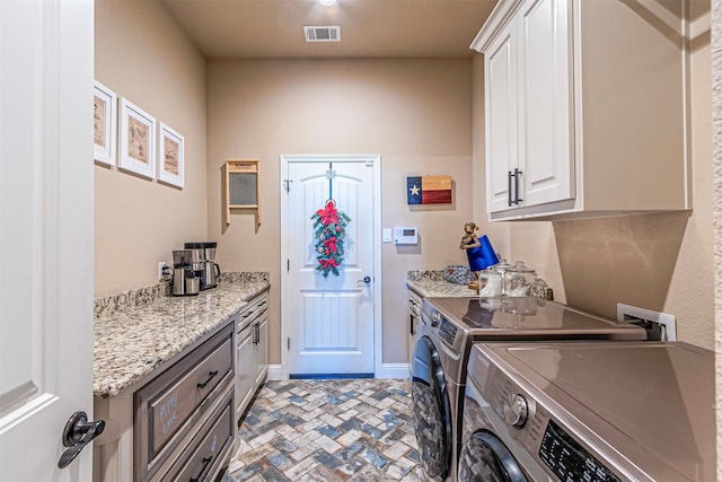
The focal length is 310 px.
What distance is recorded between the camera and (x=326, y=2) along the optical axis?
7.19ft

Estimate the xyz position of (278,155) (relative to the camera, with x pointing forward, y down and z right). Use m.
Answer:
(2.94, -0.80, -0.78)

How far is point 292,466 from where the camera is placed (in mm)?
1802

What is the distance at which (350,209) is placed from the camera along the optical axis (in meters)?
2.95

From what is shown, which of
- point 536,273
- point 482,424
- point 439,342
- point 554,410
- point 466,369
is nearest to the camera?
point 554,410

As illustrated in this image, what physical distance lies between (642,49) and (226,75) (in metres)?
3.04

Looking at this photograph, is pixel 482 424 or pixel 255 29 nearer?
pixel 482 424

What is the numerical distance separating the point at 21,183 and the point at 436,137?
9.51ft

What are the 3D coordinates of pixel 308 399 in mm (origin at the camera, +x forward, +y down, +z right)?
(2547, 1285, -427)

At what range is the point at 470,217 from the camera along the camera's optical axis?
2.97 metres

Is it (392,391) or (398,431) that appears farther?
(392,391)

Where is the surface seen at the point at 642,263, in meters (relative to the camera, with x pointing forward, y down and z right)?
(1.25, 0.09, 1.12)

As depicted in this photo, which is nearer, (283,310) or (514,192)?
(514,192)

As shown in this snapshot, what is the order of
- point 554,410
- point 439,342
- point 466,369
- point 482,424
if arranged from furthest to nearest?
1. point 439,342
2. point 466,369
3. point 482,424
4. point 554,410

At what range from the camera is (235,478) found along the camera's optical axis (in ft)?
5.65

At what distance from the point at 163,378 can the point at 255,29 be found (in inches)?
102

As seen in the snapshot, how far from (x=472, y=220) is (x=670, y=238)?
6.03 ft

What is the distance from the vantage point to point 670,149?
1.08 m

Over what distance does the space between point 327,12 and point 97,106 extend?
65.3 inches

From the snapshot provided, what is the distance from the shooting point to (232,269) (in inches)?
115

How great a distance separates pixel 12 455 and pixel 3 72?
0.61m

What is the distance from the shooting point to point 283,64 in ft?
9.60

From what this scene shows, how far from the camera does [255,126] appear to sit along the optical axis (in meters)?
2.94
